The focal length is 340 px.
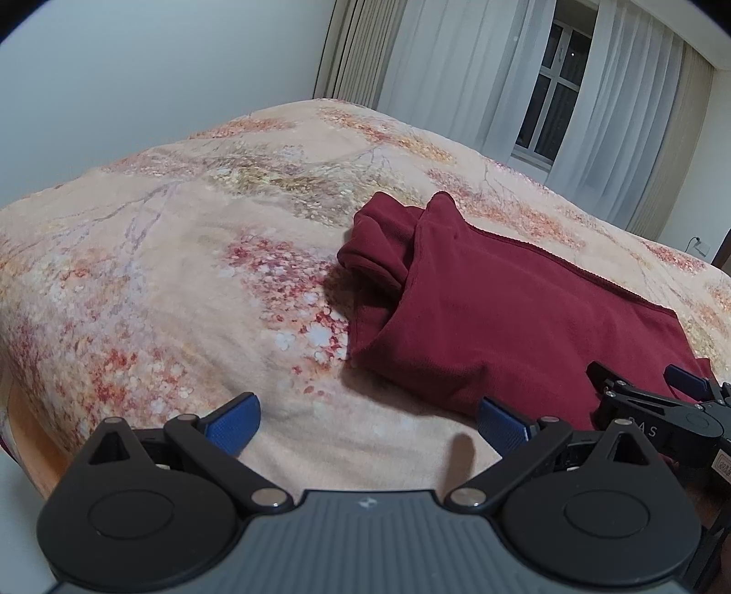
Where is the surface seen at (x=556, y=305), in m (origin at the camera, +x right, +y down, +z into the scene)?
(0.161, -0.007, 0.259)

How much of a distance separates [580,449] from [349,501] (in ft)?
0.240

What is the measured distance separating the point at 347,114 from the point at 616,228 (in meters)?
0.765

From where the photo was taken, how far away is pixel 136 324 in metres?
0.147

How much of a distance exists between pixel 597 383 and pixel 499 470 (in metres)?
0.189

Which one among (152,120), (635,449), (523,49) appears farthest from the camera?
(523,49)

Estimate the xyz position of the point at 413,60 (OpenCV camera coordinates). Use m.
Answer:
(0.349, -1.975, 2.087)

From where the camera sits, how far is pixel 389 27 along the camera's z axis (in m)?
1.929

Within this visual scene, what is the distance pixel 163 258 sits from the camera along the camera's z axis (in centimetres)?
19.2

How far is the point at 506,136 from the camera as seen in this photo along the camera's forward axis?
224.0cm

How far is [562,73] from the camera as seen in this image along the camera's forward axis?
7.554ft

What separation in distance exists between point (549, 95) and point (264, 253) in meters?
3.624

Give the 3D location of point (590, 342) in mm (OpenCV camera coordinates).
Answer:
(194, 24, 250)

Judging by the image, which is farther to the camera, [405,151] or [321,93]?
[321,93]

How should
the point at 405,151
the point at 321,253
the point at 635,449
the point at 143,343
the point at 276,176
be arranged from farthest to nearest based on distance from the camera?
the point at 405,151 > the point at 276,176 > the point at 321,253 > the point at 143,343 > the point at 635,449

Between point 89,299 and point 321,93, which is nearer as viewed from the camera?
point 89,299

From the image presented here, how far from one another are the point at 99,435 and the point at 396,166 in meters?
0.496

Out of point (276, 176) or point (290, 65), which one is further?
point (290, 65)

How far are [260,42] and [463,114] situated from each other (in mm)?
1597

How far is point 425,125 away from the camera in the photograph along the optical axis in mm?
2366

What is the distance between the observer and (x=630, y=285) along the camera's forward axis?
0.428 metres

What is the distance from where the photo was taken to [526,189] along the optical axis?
24.99 inches

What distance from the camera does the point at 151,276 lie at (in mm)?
175
